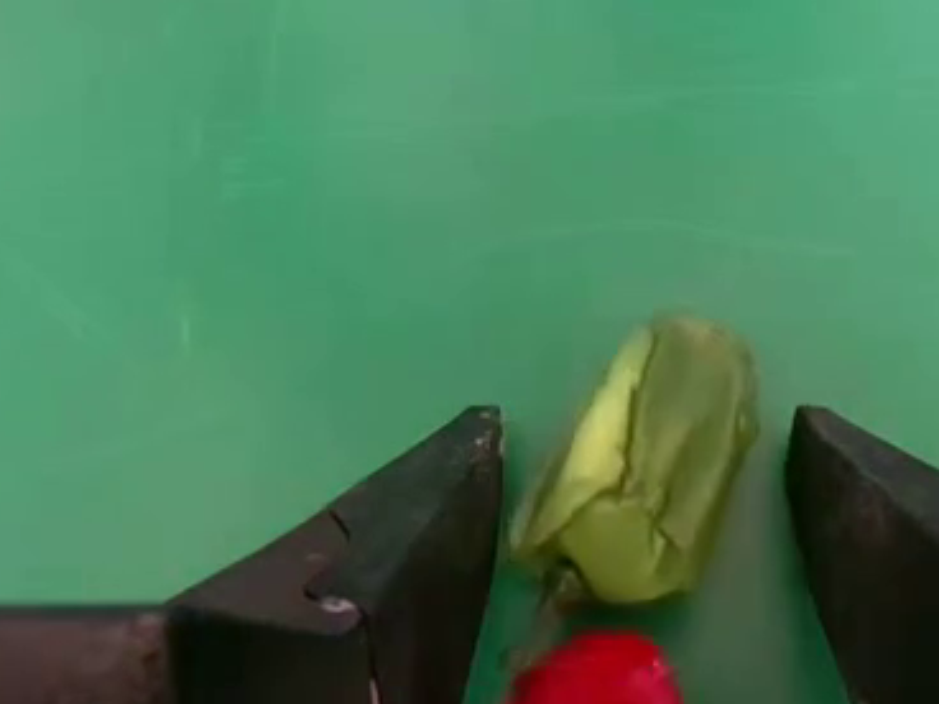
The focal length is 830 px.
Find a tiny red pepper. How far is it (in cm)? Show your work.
Location: (598, 695)
Opposite edges: (511, 689), (677, 689)
Size in pixels = 677 − 511 = 166 px
Physical size ≈ 1.9 cm
Distance from the camera = focal length × physical size / size in pixels = 830 × 1.9 / 166 = 9.5 cm
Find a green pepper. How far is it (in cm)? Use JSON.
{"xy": [618, 513], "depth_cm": 9.9}
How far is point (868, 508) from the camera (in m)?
0.083
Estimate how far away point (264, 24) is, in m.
0.153
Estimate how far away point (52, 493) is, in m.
0.113
